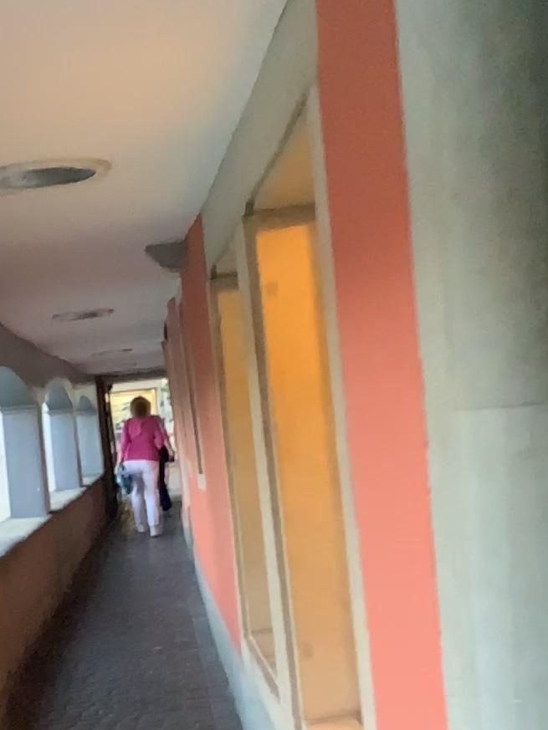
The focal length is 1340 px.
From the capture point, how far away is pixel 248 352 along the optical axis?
144 inches

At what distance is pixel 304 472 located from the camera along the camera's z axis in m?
3.47

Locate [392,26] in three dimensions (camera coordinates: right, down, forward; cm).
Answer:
(14, -40, 169)

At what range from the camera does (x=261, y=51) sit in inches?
107

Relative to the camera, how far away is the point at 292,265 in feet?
11.3

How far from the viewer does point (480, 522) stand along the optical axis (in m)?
1.52

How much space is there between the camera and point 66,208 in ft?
14.5

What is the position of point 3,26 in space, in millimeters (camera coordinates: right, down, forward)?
(-465, -578, 2349)

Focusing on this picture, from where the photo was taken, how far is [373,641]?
206cm

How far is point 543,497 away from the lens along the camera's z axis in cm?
149

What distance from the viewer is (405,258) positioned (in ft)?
5.86

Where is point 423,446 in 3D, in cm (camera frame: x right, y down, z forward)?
(17, 10, 159)
